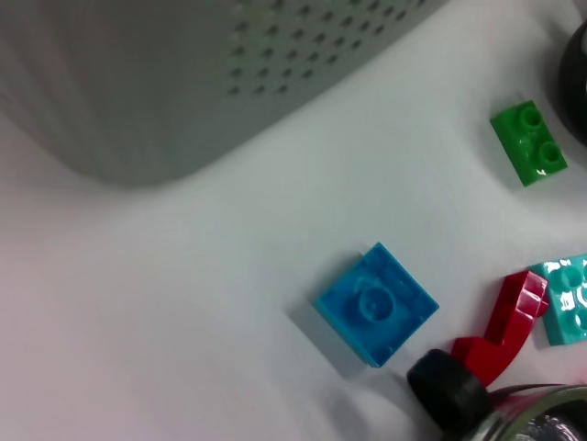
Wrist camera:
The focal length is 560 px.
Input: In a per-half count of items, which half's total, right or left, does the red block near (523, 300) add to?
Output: Right
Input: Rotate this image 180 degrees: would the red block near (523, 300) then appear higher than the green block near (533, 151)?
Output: Yes
